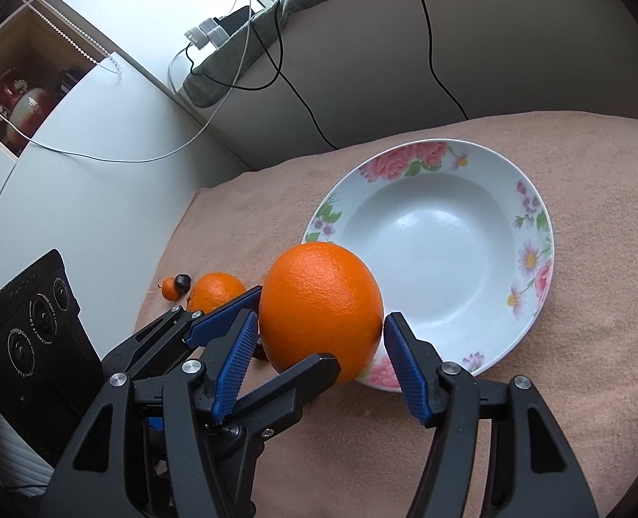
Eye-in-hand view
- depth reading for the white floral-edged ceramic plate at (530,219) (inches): 4.6
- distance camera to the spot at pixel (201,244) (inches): 15.2
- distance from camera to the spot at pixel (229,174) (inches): 22.7
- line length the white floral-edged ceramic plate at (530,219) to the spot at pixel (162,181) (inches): 22.2
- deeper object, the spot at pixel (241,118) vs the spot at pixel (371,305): spot at pixel (241,118)
